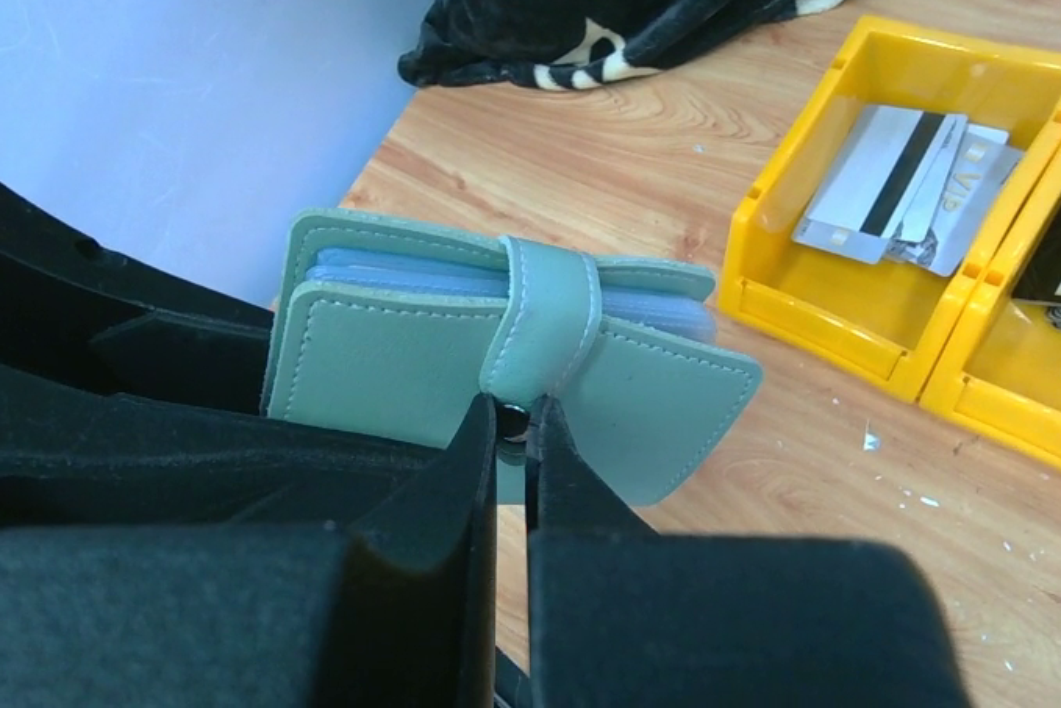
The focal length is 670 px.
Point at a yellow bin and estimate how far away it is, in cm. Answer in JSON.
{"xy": [778, 274], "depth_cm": 41.9}
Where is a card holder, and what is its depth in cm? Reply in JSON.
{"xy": [388, 355], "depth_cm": 13.4}
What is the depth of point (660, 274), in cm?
15.4
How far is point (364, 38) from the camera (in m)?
0.589
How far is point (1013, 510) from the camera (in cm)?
33.4
